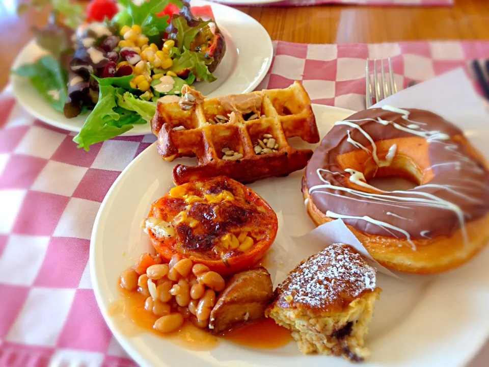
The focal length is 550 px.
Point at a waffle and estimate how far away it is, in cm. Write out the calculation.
Pixel: (235, 133)
Edge pixels: (157, 139), (316, 129)
Size in pixels = √((316 − 157)² + (139 − 129)²) = 159 px
Physical size ≈ 9.5 cm
Depth = focal length × physical size ÷ size in pixels = 550 × 9.5 ÷ 159 = 32.9 cm
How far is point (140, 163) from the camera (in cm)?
31.2
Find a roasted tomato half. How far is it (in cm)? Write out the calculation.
Pixel: (213, 225)
Edge pixels: (145, 218), (276, 230)
Size in pixels = √((276 − 145)² + (230 − 218)²) = 132 px
Physical size ≈ 6.6 cm
Depth = focal length × physical size ÷ size in pixels = 550 × 6.6 ÷ 132 = 27.5 cm
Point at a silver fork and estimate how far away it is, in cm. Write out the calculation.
Pixel: (378, 84)
Edge pixels: (368, 107), (384, 58)
Size in pixels = √((384 − 368)² + (107 − 58)²) = 52 px
Physical size ≈ 3.4 cm
Depth = focal length × physical size ÷ size in pixels = 550 × 3.4 ÷ 52 = 36.0 cm
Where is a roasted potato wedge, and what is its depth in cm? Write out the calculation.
Pixel: (242, 299)
Edge pixels: (210, 331), (269, 273)
Size in pixels = √((269 − 210)² + (331 − 273)²) = 83 px
Physical size ≈ 3.8 cm
Depth = focal length × physical size ÷ size in pixels = 550 × 3.8 ÷ 83 = 25.2 cm
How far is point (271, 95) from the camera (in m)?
0.347
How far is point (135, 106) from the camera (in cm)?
34.8
